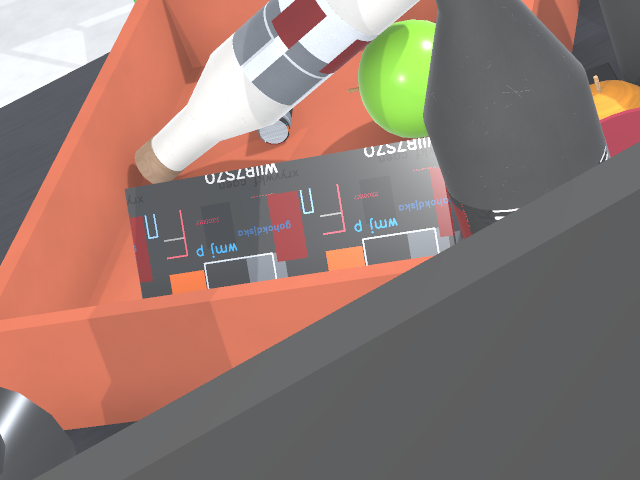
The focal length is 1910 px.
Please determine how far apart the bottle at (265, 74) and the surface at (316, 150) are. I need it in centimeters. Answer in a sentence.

That's roughly 8.5 cm.

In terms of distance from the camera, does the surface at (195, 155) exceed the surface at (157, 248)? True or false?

true

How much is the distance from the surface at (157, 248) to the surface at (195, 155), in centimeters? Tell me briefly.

Around 18.2 cm.

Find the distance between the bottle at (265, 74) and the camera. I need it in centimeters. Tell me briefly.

118.0 cm from the camera.

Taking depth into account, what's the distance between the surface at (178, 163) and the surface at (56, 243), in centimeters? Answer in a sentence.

It comes to 12.5 cm.

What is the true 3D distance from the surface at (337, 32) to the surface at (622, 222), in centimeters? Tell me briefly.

Roughly 63.6 cm.

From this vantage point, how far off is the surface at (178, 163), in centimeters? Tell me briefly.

Close to 124.8 cm.

